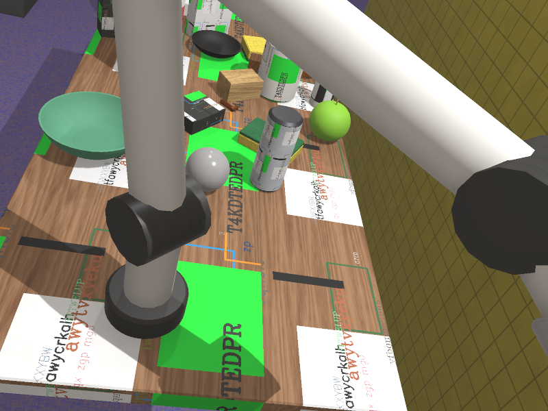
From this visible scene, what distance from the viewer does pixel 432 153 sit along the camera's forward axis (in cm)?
33.6

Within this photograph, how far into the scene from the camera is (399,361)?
3.865ft

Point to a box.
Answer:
(201, 112)

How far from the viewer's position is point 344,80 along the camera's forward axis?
34.1 cm

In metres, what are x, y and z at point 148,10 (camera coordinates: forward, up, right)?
(0.396, 0.148, -0.095)

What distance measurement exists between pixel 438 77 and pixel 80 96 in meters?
0.651

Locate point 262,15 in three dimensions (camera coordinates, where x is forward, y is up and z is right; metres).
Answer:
(0.348, 0.127, -0.008)

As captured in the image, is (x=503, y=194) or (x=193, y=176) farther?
(x=193, y=176)

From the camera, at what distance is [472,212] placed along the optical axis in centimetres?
33.6

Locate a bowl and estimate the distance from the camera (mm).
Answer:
(85, 125), 835 mm

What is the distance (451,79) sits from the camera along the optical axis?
45.39 inches

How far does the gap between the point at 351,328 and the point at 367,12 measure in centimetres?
141.8

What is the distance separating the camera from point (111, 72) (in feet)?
3.208

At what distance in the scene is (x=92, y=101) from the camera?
842mm

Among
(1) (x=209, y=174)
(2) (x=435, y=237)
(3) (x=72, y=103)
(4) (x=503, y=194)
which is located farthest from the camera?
(2) (x=435, y=237)

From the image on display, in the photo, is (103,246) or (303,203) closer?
(103,246)

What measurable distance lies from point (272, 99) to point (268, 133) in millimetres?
294

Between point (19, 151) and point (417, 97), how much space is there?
2030 millimetres

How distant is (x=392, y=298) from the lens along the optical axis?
1.263 metres

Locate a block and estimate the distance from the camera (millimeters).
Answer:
[239,85], 991 millimeters
